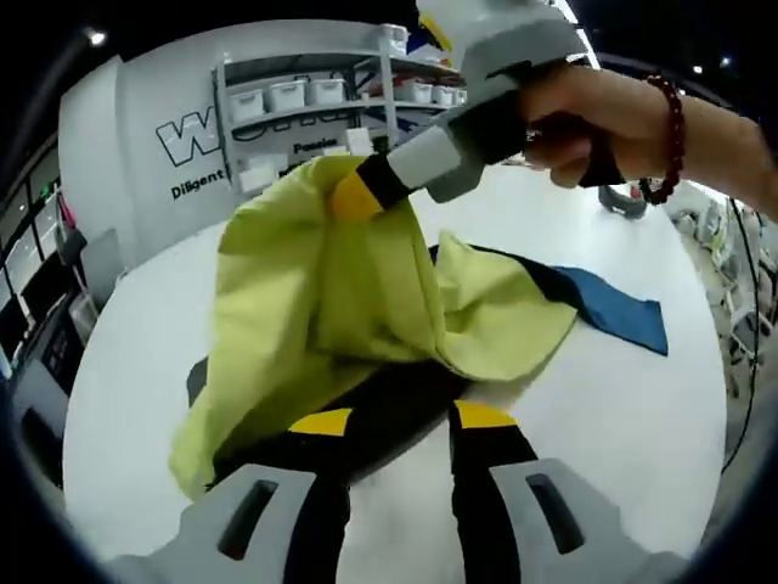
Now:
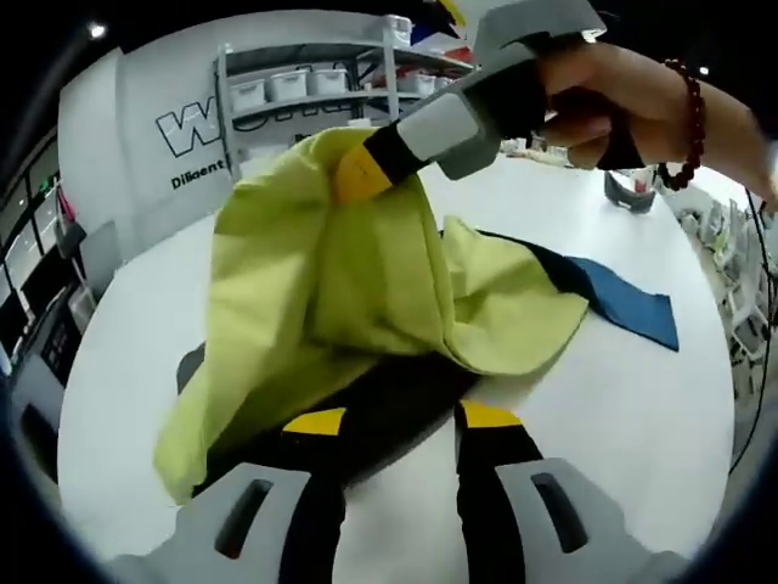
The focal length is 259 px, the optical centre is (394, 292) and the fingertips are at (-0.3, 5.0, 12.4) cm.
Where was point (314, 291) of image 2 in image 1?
[316, 306]
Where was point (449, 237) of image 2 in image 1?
[443, 253]
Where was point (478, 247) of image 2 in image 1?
[471, 262]
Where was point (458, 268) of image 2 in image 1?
[450, 283]
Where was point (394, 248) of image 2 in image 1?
[388, 267]
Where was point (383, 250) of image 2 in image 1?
[379, 267]
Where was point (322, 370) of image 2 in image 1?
[326, 377]
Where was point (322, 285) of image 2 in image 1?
[324, 300]
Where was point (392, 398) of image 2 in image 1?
[391, 402]
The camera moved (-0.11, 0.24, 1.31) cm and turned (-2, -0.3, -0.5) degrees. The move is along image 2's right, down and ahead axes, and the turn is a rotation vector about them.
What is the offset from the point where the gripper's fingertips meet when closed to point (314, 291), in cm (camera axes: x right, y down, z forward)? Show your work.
Match in image 1: (316, 306)
Lens distortion: small
Without the rotation = (316, 306) rotated by (2, 0.3, 0.5) degrees = (317, 296)
Shift in y = 296 - 291 = 5 px, too small to triangulate
Depth by eye ~ 14.0 cm
Right of the camera ~ -4.5 cm
Down from the camera ~ 0.0 cm
Offset = (right, down, depth) - fingertips = (-4.5, 0.0, 14.0) - (-0.3, 5.0, 12.4) = (-4.2, -5.0, 1.6) cm
Between the fingers? no
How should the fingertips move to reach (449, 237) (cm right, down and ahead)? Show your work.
Match in image 1: (443, 253)
Lens distortion: small
Without the rotation = (443, 253) rotated by (2, 0.3, 0.5) degrees = (445, 244)
Shift in y = 244 - 237 = 7 px, too small to triangulate
Depth by eye ~ 22.0 cm
Right of the camera ~ 4.8 cm
Down from the camera ~ -4.8 cm
Offset = (right, down, depth) - fingertips = (4.8, -4.8, 22.0) - (-0.3, 5.0, 12.4) = (5.1, -9.8, 9.6) cm
Between the fingers? no
